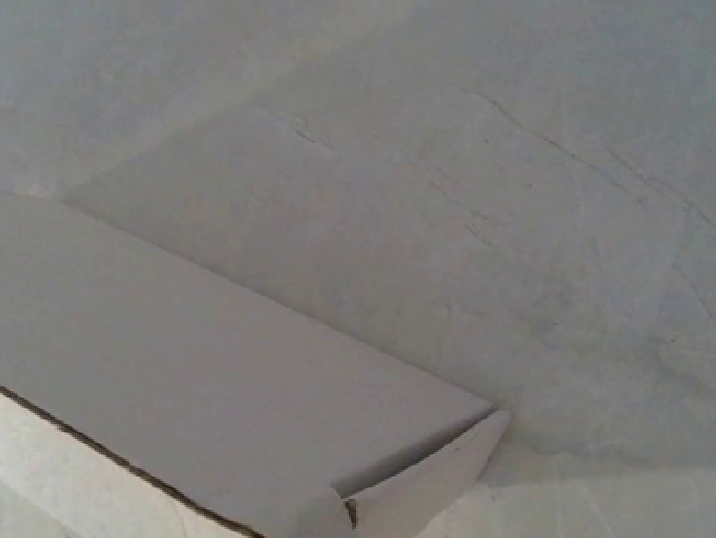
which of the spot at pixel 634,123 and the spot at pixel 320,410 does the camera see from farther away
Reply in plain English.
Of the spot at pixel 634,123 and the spot at pixel 320,410, the one sitting further away is the spot at pixel 634,123.
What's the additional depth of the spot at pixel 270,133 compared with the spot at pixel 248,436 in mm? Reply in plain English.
From the camera, the spot at pixel 270,133 is more distant than the spot at pixel 248,436 by 154 mm.
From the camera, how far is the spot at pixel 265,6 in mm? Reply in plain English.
The range from the camera to the spot at pixel 265,6 is 274 mm.
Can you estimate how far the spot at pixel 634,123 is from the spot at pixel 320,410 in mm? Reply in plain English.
The distance of the spot at pixel 320,410 from the spot at pixel 634,123 is about 142 mm.
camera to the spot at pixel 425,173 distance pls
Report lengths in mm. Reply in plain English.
The camera is separated from the spot at pixel 425,173 by 244 mm.
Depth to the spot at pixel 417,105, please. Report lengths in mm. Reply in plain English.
The distance between the lens and the spot at pixel 417,105 is 248 mm.
